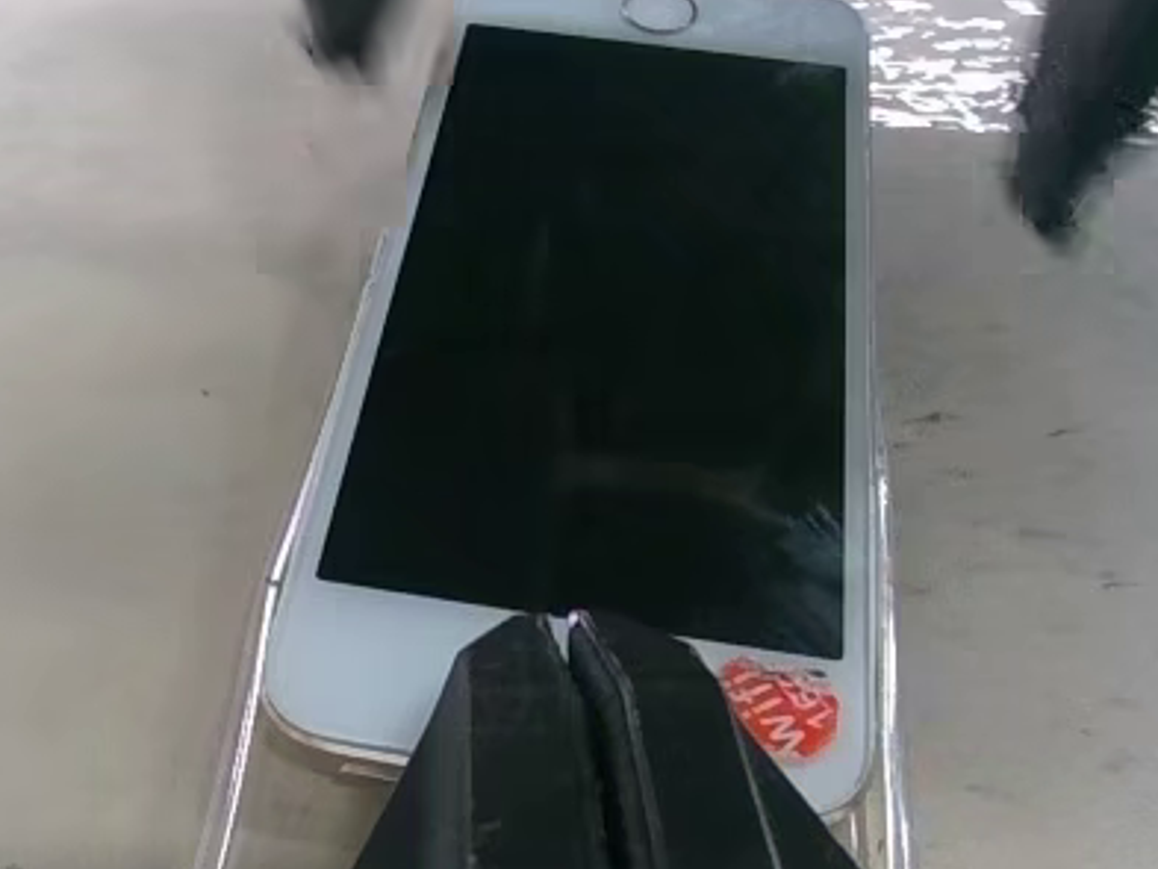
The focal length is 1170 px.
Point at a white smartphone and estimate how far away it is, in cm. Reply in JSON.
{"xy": [602, 405], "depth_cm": 12.0}
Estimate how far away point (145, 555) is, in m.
0.115
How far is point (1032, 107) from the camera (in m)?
0.107
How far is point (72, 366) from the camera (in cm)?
13.0
